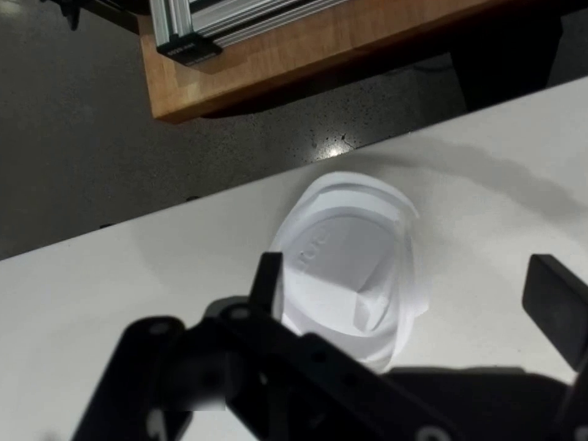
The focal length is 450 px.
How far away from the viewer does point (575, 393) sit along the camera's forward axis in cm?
7.6

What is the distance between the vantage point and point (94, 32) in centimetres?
154.9

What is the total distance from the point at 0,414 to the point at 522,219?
1.214 feet

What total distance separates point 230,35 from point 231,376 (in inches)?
12.11

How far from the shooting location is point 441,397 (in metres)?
0.086

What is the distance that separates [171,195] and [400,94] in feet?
2.479

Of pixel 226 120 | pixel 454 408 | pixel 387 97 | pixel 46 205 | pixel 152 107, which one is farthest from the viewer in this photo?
pixel 46 205

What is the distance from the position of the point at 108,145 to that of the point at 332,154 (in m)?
0.793

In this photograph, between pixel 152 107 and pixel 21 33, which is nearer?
pixel 152 107

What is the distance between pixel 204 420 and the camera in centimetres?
25.8

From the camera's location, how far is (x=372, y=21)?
325 mm

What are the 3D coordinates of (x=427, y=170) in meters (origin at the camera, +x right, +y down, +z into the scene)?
(0.062, -0.023, 0.205)

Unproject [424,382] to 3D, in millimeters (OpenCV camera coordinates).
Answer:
(27, 33, 91)

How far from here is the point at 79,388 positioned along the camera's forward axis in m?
0.301

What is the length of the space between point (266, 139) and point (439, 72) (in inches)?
19.27

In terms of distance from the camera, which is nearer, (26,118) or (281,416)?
(281,416)

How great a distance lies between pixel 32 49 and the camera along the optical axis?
167.8 cm

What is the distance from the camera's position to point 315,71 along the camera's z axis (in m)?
0.362

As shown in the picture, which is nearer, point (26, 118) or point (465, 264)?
point (465, 264)

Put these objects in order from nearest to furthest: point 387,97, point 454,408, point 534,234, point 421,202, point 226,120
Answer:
point 454,408 → point 534,234 → point 421,202 → point 387,97 → point 226,120

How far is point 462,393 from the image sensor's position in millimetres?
88

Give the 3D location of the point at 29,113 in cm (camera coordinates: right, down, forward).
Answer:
(-95.4, -38.7, 168.5)
